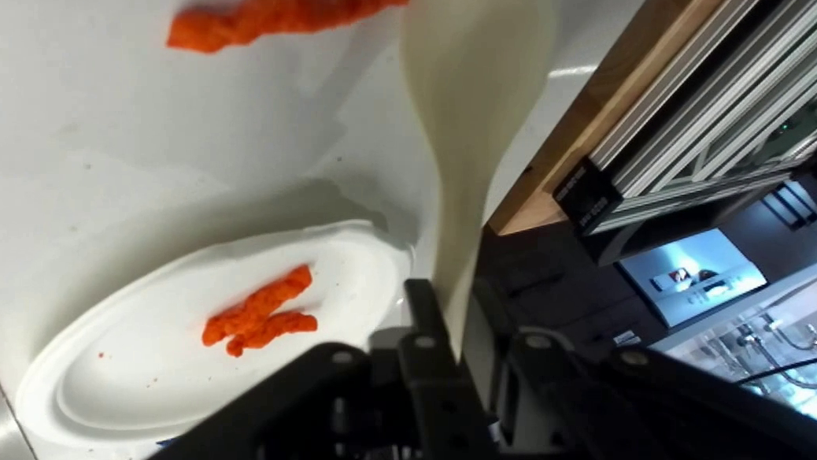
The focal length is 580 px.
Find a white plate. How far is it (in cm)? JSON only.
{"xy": [127, 380], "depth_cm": 22.3}
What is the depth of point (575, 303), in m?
1.69
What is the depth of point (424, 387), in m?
0.10
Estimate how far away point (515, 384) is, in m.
0.12
